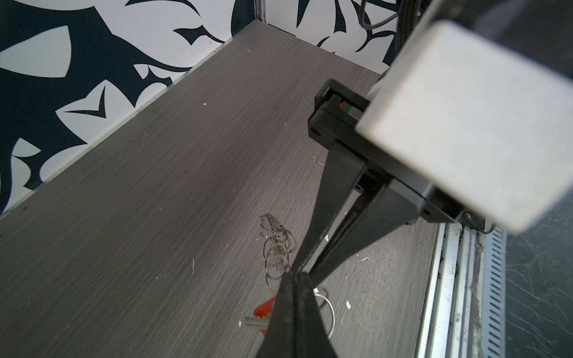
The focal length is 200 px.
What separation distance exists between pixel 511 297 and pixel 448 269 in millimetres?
113

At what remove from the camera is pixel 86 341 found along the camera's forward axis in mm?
288

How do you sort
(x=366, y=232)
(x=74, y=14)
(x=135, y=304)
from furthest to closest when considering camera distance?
(x=74, y=14) → (x=135, y=304) → (x=366, y=232)

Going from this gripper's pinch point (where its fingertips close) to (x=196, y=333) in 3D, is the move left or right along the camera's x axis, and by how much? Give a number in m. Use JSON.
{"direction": "left", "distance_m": 0.147}

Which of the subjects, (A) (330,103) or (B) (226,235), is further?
(B) (226,235)

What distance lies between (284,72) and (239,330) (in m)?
0.583

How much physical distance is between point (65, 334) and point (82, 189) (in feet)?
0.738

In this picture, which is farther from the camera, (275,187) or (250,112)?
(250,112)

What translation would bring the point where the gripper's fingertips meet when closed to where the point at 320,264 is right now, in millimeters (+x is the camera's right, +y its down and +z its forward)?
(16, -2, 19)

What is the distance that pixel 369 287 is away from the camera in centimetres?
35.2

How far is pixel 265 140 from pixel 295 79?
0.225 metres

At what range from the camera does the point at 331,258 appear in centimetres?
11.1

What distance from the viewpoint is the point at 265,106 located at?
527mm

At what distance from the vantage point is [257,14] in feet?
2.406

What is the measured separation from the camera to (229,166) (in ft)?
1.430

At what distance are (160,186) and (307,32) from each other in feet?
2.205

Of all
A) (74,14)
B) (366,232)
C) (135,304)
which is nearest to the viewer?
(366,232)

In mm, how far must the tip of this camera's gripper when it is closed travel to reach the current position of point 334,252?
30

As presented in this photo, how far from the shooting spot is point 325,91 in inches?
4.55

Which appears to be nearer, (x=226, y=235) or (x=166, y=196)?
(x=226, y=235)

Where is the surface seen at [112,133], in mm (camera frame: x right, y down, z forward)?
(-412, -79, 452)

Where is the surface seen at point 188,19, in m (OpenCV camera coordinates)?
(-0.280, -0.377, 0.531)

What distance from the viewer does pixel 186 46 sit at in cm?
55.8

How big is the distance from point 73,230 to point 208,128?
294 mm

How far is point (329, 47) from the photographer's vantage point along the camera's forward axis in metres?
0.723

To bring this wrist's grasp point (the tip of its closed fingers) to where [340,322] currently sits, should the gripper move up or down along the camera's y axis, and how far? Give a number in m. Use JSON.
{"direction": "down", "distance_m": 0.179}

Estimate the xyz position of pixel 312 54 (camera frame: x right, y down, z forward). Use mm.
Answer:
(62, -352, 647)
